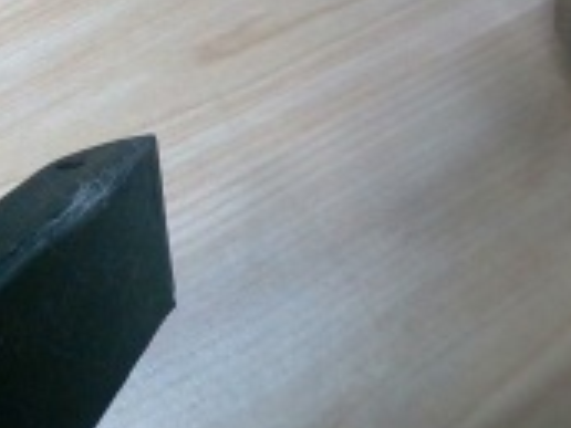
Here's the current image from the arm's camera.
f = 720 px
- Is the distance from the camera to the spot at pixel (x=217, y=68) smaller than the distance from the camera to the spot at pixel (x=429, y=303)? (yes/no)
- No
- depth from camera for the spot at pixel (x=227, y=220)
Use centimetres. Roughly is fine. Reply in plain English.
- I'd estimate 16 cm.
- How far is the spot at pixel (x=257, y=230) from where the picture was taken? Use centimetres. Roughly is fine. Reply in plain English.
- The camera is 16 cm from the spot at pixel (x=257, y=230).
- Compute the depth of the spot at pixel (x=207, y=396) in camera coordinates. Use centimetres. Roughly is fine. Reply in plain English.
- It's about 15 cm away.
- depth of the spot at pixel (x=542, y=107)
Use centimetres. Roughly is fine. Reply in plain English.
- That's 16 cm.
